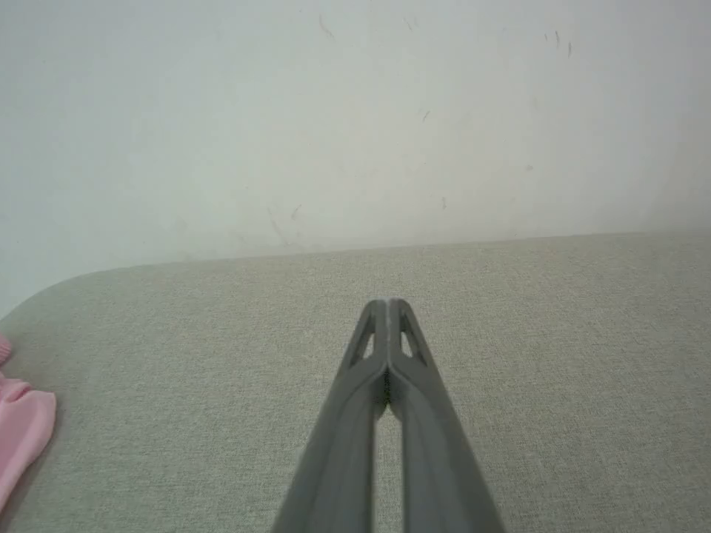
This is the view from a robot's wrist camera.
Relative to the camera, point x=541, y=143 sits at a depth of 502 mm.
Relative to the camera, point x=464, y=207 sits at a depth of 564 mm.
Relative to the camera, point x=90, y=182 sits at a depth of 595 mm.
Relative to the camera, point x=269, y=24 sits at a depth of 459 mm.
Relative to the camera, point x=410, y=201 sits at a depth of 566 mm.
Relative to the camera, point x=678, y=61 sits at a depth of 426 mm.
From the viewpoint of this photo, point x=561, y=448 is 205 mm away.
